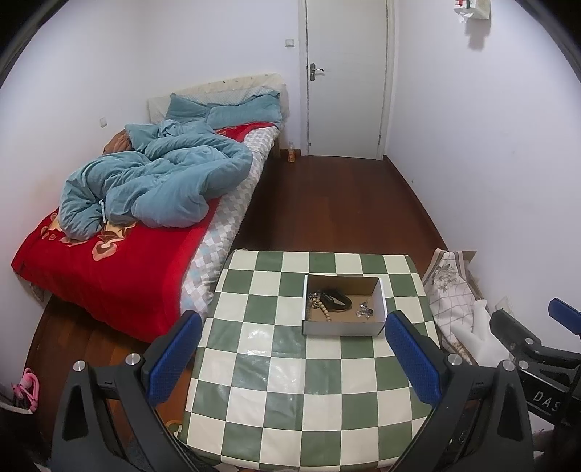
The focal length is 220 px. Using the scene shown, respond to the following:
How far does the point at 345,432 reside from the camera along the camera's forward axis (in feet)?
1.02

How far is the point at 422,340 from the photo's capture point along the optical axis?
0.266 ft

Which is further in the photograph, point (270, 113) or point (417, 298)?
point (270, 113)

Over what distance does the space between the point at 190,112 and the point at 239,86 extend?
585 millimetres

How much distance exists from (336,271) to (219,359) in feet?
1.25

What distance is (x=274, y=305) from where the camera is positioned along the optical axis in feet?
1.76

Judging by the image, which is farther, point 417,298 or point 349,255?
point 349,255

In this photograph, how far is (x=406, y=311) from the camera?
1.649 feet

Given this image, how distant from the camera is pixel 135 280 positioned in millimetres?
523

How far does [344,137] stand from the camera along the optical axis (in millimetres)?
2174

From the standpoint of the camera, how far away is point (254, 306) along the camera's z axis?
532mm

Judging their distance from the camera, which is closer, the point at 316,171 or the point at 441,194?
the point at 441,194

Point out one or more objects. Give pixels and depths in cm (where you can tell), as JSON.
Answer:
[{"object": "green-and-white checkered table", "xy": [291, 381], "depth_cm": 39.8}, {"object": "wooden bead bracelet", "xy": [324, 306]}, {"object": "white door", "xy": [345, 76], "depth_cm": 168.4}, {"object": "small open cardboard box", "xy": [341, 329], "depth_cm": 44.5}]

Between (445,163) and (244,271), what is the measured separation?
138.5cm

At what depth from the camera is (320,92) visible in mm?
1838

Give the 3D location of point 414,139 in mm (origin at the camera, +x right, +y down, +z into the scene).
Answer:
(1033, -905, 1519)

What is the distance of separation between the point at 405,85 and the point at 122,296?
2433 millimetres

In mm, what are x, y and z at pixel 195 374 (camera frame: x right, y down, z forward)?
(-214, 282, 399)
